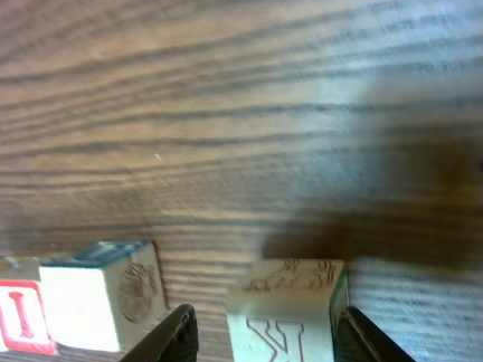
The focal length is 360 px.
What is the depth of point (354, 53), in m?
0.10
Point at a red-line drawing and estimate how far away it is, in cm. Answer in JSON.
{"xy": [299, 276], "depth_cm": 10.7}
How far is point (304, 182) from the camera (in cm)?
11.8
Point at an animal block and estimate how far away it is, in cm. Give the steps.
Position in the image: (286, 302)
Endpoints: (228, 326), (335, 326)
Span in pixels = 335 - 228 = 107 px
True span ≈ 2.8 cm
Depth = focal length · true span / span in pixels = 360 · 2.8 / 107 = 9.4 cm
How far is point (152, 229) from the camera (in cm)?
14.4
